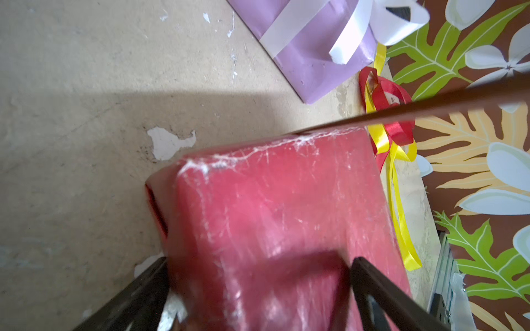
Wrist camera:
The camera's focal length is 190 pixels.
The off-center distance of the lilac box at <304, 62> from the gripper centerline is 4cm right.
Judging by the wrist camera, the tool tip reaches alignment with the tied white bow at <391, 28> by moving up.
Centering the tool tip on the tied white bow at <391, 28> calls for a sideways translation of 10cm right.
Depth-wise, along the approach, the lilac box lies in front of the fingers by 14cm.
The along-axis distance from the fingertips to the tied white bow at <391, 28> works out to 12cm.
